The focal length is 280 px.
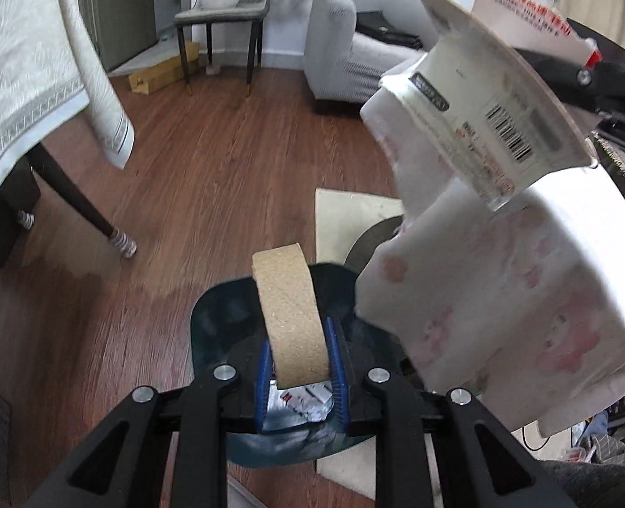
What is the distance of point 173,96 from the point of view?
3.539 feet

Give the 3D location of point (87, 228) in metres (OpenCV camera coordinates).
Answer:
(-0.680, -0.076, 0.625)

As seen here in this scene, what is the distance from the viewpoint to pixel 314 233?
0.73m

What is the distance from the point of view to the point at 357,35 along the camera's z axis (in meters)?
0.88

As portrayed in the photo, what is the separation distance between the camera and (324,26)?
732 millimetres

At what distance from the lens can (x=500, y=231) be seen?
5.58 inches

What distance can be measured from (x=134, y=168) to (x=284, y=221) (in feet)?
1.92

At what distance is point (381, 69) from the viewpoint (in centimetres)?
85.5

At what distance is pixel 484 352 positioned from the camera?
17.3cm

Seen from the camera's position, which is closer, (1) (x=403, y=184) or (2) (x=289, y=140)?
(1) (x=403, y=184)

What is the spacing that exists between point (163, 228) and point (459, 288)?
0.71 m

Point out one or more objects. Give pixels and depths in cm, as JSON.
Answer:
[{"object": "wood floor", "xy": [222, 170], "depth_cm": 81.9}, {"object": "dark bin", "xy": [222, 327], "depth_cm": 39.4}, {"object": "tape roll", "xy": [289, 313], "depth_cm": 10.4}]

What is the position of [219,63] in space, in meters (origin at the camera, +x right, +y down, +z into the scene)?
(-0.557, -1.173, 1.326)

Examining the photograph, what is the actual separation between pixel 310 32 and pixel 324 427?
53.70 inches

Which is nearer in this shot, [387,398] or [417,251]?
[387,398]

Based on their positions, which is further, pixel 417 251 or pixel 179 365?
pixel 179 365

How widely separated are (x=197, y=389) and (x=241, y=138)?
3.269ft

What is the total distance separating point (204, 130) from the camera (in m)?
0.93
